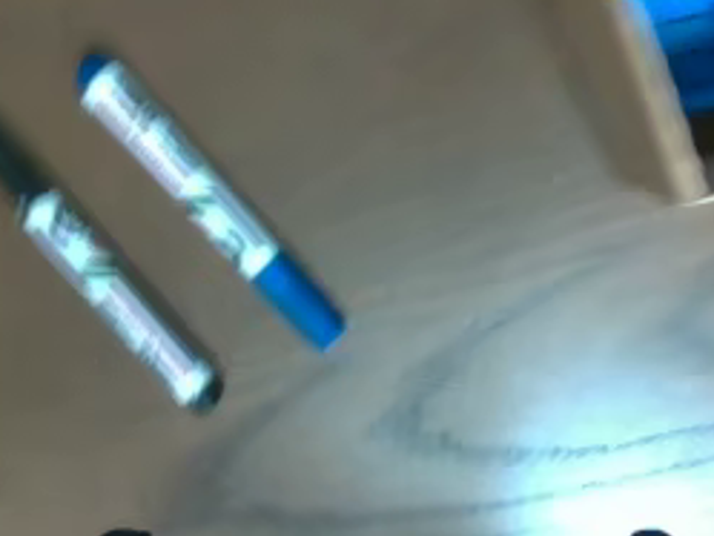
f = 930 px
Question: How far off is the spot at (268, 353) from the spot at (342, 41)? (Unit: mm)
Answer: ~123 millimetres.

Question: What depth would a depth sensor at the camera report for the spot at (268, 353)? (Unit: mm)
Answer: ~366 millimetres.

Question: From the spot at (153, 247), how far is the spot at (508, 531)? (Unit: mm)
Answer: ~179 millimetres.

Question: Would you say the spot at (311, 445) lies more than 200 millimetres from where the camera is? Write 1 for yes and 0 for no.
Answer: 1

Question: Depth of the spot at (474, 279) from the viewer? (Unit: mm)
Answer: ~355 millimetres.

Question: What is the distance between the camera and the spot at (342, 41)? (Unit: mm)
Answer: ~346 millimetres.

